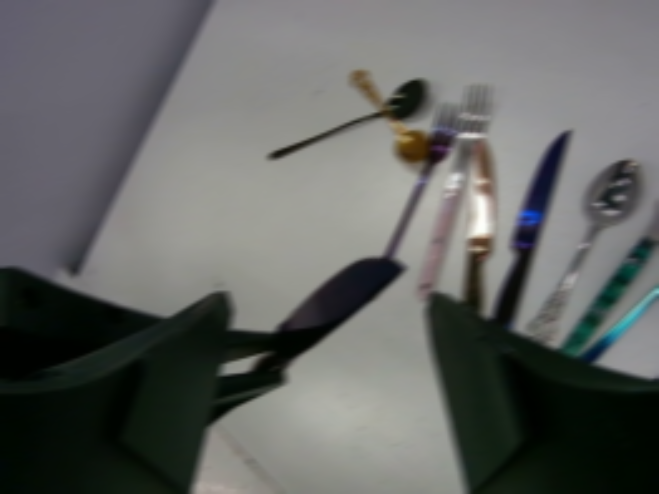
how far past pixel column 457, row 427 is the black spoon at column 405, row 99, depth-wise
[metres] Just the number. 0.310
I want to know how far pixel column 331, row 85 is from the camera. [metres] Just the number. 0.497
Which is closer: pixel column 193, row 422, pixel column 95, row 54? pixel column 193, row 422
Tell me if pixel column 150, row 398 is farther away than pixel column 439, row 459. no
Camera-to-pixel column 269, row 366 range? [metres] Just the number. 0.196
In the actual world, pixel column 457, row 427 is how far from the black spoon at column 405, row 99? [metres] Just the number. 0.374
